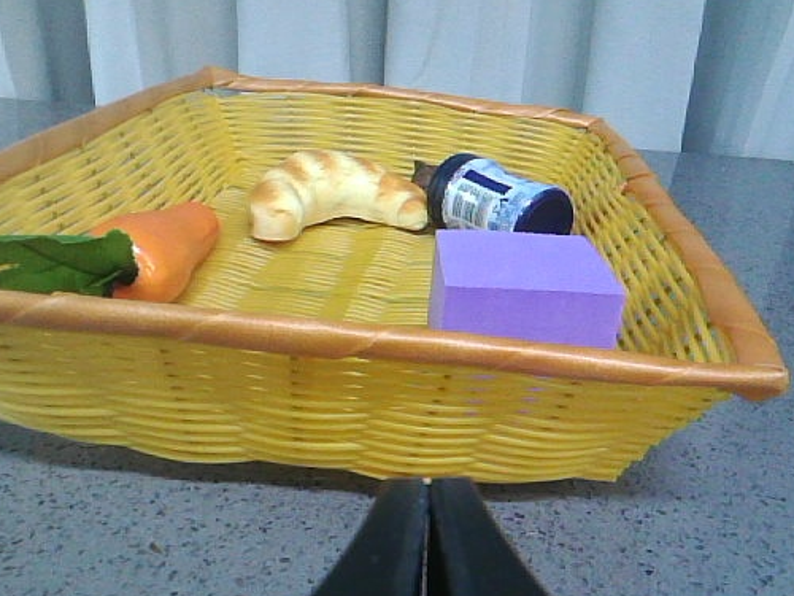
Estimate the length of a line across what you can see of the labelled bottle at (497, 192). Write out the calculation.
Physical size ≈ 8.7 cm
Edges: (425, 188), (570, 196)
Apparent size = √((570 - 425)² + (196 - 188)²) = 145 px
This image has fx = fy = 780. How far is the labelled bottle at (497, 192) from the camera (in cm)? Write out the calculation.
Depth = focal length × physical size / apparent size = 780 × 8.7 / 145 = 46.8 cm
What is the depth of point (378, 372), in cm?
21.8
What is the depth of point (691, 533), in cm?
26.4
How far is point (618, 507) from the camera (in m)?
0.272
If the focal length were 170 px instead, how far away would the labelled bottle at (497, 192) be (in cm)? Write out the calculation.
Depth = focal length × physical size / apparent size = 170 × 8.7 / 145 = 10.2 cm
